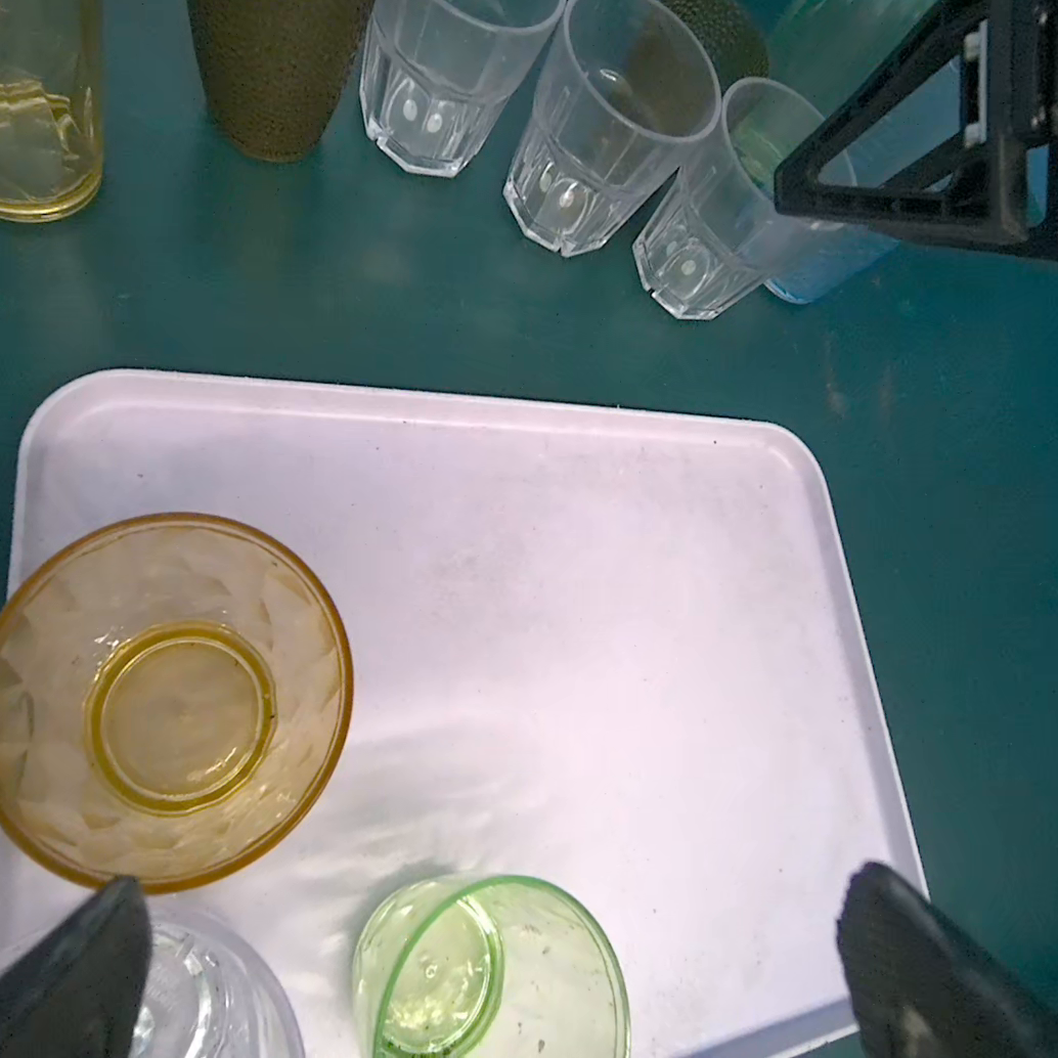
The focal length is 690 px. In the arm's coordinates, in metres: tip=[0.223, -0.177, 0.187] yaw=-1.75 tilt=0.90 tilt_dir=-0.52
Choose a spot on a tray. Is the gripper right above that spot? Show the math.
Tray: pixel (620, 732)
Where the gripper would land: (300, 834)
Gap right in the image ≈ 0.133 m
Gap up in the image ≈ 0.033 m
Image right, in the arm's axes = (cos(yaw), sin(yaw)) = (cos(-1.75), sin(-1.75)) = (-0.178, -0.984)
Image up, in the arm's axes = (-sin(yaw), cos(yaw)) = (0.984, -0.178)
Move = gap right * image right + gap up * image up = 0.133 * (-0.178, -0.984) + 0.033 * (0.984, -0.178) = (0.009, -0.137) m
New position = tip + move = (0.223, -0.177) + (0.009, -0.137) = (0.232, -0.314) m
Length of the move = sqrt(0.009^2 + (-0.137)^2) = 0.137 m
Lined up (within 0.02 m)? 0.137 >= 0.02, so no
